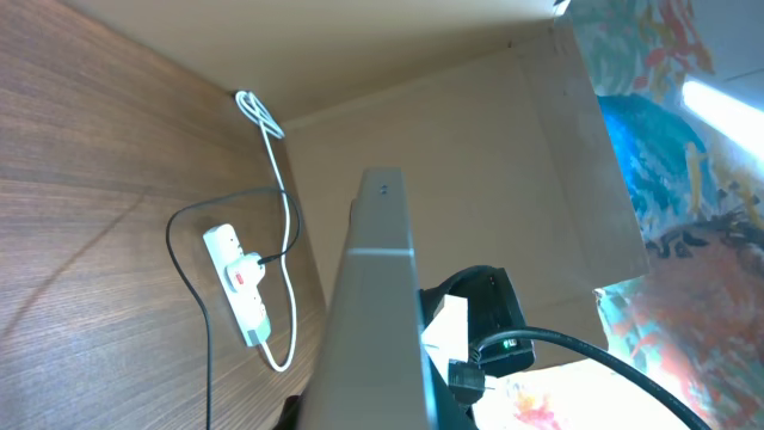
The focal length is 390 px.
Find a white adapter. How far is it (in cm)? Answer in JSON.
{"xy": [240, 270], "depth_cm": 59.1}
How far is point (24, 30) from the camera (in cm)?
40.6
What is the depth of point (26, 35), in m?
0.408
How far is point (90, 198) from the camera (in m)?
0.425
